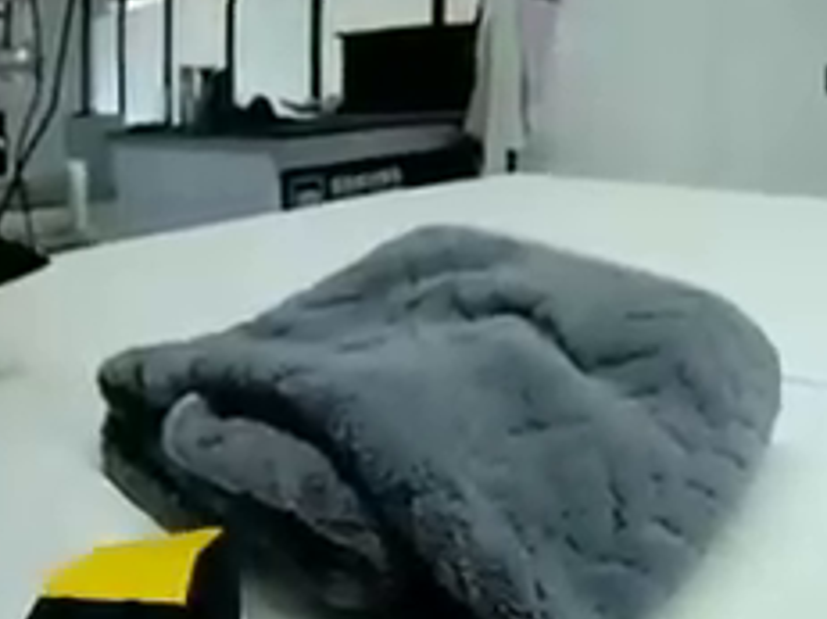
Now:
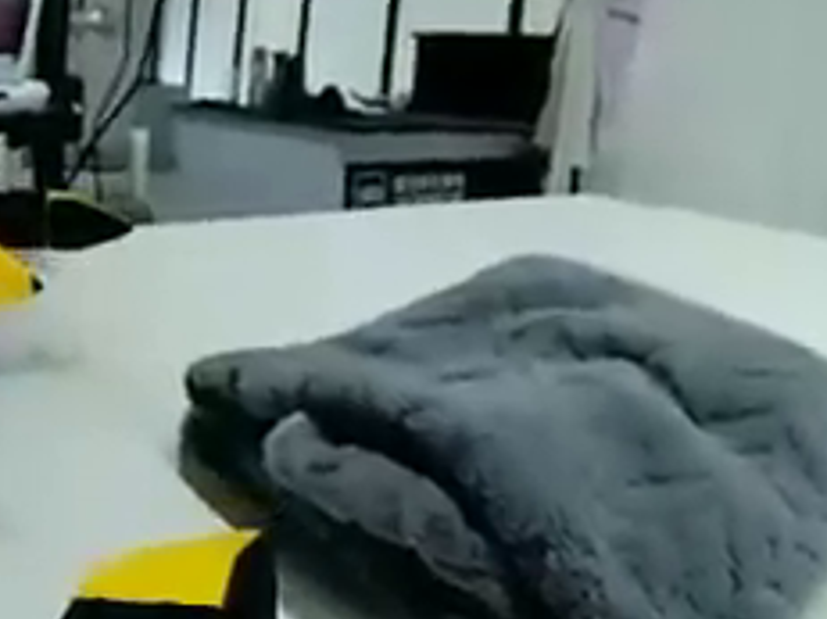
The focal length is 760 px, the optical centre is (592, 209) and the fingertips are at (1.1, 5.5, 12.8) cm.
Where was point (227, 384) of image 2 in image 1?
[134, 379]
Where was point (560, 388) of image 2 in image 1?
[448, 348]
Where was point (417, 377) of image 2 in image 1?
[308, 351]
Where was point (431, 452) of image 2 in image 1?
[303, 415]
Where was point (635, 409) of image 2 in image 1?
[519, 361]
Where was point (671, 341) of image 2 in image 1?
[557, 293]
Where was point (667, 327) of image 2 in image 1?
[555, 280]
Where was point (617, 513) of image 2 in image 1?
[494, 461]
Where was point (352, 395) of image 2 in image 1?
[235, 371]
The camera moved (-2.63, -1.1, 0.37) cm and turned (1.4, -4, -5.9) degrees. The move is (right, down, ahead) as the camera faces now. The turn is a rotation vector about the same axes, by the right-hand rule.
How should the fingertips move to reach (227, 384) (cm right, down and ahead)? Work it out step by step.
In image 1: (134, 379)
Lens distortion: too large to triangulate
Depth by eye ≈ 23.5 cm
Right of the camera ≈ -12.6 cm
Down from the camera ≈ 6.0 cm
From the fingertips = (right, down, depth) − fingertips = (-12.6, 6.0, 23.5) − (1.1, 5.5, 12.8) = (-13.7, 0.5, 10.7) cm
Between the fingers? no
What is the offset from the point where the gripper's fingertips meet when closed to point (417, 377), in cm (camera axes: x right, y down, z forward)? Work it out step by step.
In image 1: (308, 351)
Lens distortion: too large to triangulate
Depth by eye ≈ 26.9 cm
Right of the camera ≈ -6.4 cm
Down from the camera ≈ 6.2 cm
From the fingertips = (right, down, depth) − fingertips = (-6.4, 6.2, 26.9) − (1.1, 5.5, 12.8) = (-7.5, 0.7, 14.1) cm
Between the fingers? no
